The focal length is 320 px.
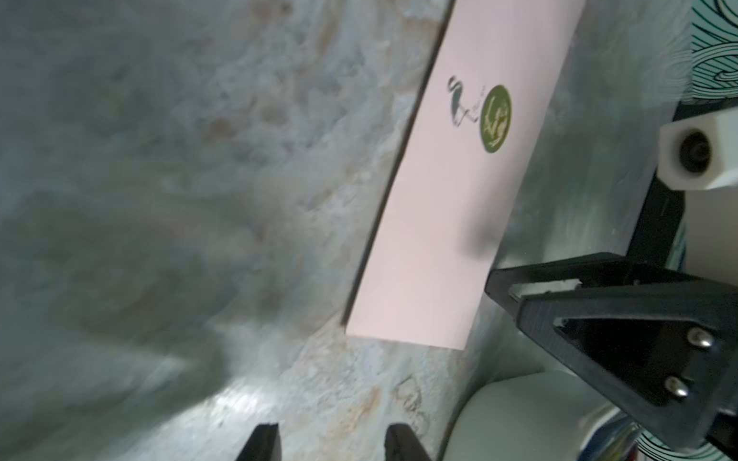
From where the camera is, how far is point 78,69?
2.47 inches

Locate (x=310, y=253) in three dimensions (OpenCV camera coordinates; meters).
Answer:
(-0.021, 0.008, 0.112)

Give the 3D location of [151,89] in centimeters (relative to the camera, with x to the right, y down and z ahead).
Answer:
(-5.1, -3.1, 7.2)

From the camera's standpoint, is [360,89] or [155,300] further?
[360,89]

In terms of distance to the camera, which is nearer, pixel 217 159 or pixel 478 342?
pixel 217 159

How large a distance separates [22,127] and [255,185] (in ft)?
0.164

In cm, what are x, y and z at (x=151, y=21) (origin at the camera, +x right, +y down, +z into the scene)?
(-4.9, -4.4, 7.0)

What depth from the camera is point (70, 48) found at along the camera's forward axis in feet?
0.201

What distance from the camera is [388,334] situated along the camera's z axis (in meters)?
0.151

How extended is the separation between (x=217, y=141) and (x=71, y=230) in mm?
39

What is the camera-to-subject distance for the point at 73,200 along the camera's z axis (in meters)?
0.064

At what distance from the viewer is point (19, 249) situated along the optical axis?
0.194ft

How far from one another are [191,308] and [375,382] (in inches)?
3.81

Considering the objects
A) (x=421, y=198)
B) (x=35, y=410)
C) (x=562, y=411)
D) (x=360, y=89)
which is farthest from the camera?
(x=562, y=411)

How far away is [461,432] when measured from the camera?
0.208 m

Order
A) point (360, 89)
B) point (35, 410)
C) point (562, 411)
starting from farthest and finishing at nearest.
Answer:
point (562, 411) → point (360, 89) → point (35, 410)

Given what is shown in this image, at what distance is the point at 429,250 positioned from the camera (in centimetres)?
16.1

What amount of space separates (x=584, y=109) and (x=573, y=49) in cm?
5.2

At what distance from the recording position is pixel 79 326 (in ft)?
0.222

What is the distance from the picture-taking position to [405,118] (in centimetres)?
13.3

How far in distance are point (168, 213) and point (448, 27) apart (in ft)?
0.417

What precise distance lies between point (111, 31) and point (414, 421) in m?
0.202

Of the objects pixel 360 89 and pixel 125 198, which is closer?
pixel 125 198
